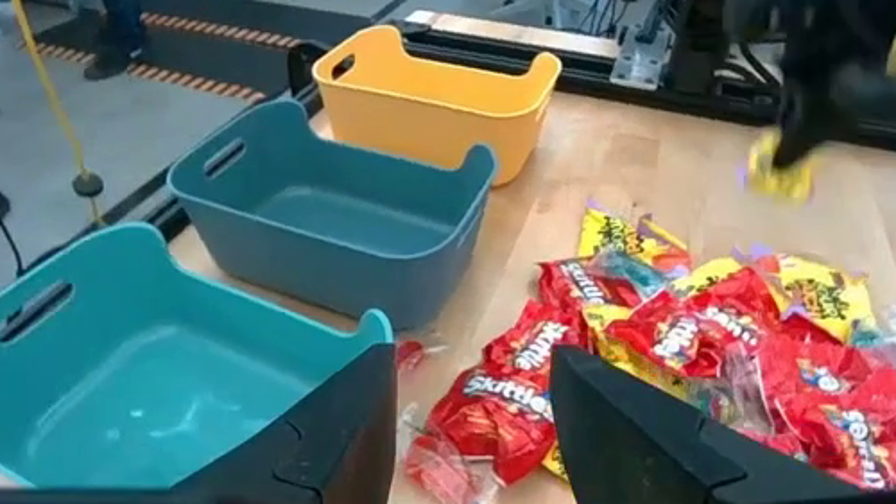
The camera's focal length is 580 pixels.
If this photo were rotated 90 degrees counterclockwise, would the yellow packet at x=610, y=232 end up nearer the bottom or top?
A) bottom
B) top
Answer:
B) top
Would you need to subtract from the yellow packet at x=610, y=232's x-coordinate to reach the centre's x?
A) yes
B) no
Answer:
A) yes
